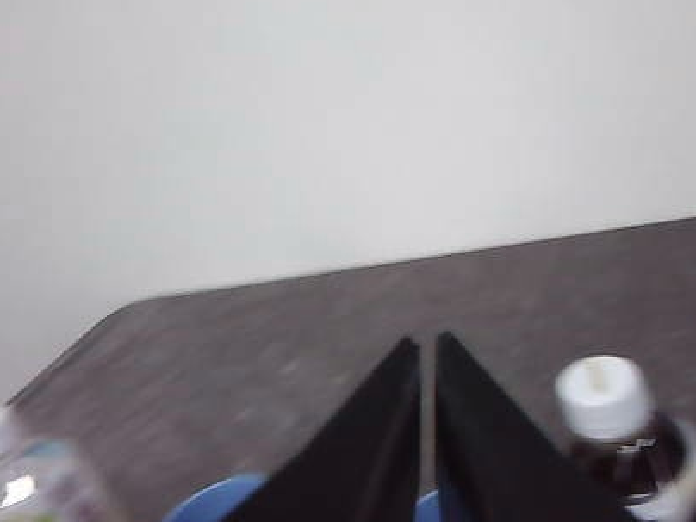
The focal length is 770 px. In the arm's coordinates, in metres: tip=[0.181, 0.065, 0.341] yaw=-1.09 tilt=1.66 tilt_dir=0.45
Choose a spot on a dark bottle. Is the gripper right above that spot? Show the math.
Dark bottle: pixel (629, 457)
Spot straight below the gripper: below the picture
Gap right in the picture ≈ 0.027 m
Gap up in the picture ≈ 0.143 m
Picture right, in the arm's axes = (cos(yaw), sin(yaw)) = (cos(-1.09), sin(-1.09)) = (0.462, -0.887)
Picture up, in the arm's axes = (-sin(yaw), cos(yaw)) = (0.887, 0.462)
Move = gap right × picture right + gap up × picture up = 0.027 × (0.462, -0.887) + 0.143 × (0.887, 0.462) = (0.139, 0.042) m
New position = tip + move = (0.181, 0.065) + (0.139, 0.042) = (0.320, 0.107) m
Length of the move = √(0.139² + 0.042²) = 0.145 m
Lined up (within 0.02 m)? 0.145 ≥ 0.02, so no
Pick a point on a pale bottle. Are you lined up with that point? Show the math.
Pale bottle: pixel (31, 505)
Spot straight below the gripper: below the picture
Gap right in the picture ≈ -0.293 m
Gap up in the picture ≈ 0.261 m
Picture right, in the arm's axes = (cos(yaw), sin(yaw)) = (cos(-1.09), sin(-1.09)) = (0.462, -0.887)
Picture up, in the arm's axes = (-sin(yaw), cos(yaw)) = (0.887, 0.462)
Move = gap right × picture right + gap up × picture up = -0.293 × (0.462, -0.887) + 0.261 × (0.887, 0.462) = (0.096, 0.380) m
New position = tip + move = (0.181, 0.065) + (0.096, 0.380) = (0.277, 0.445) m
Length of the move = √(0.096² + 0.380²) = 0.392 m
Lined up (within 0.02 m)? 0.392 ≥ 0.02, so no
